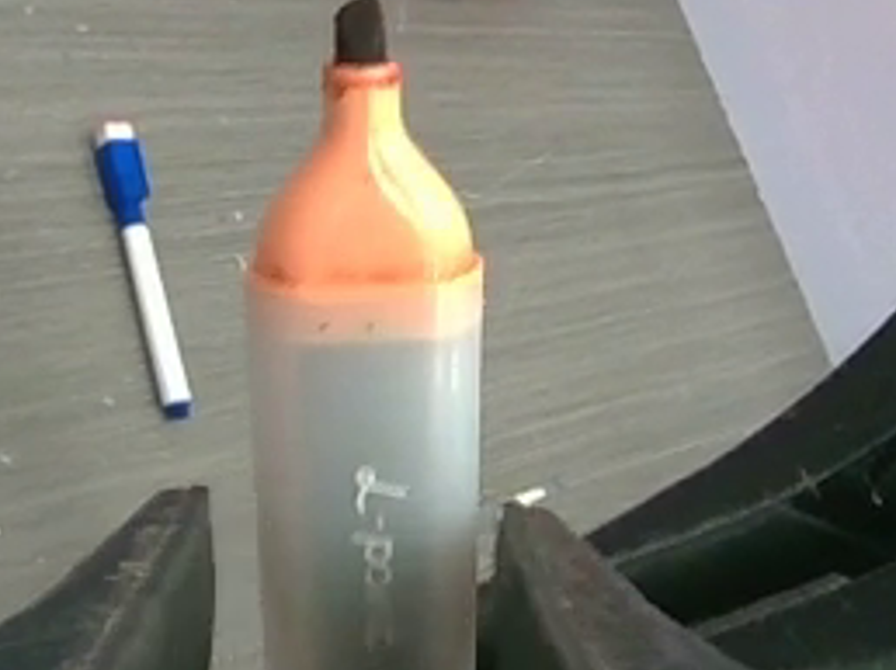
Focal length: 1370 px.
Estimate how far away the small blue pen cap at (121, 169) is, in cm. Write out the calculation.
True size ≈ 3.8 cm
Edges: (110, 122), (135, 223)
Size in pixels = sqrt((135 - 110)^2 + (223 - 122)^2) = 104 px
Depth = focal length * true size / size in pixels = 1370 * 3.8 / 104 = 50.1 cm
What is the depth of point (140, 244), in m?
0.483
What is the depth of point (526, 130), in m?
0.660
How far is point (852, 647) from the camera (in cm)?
14.1
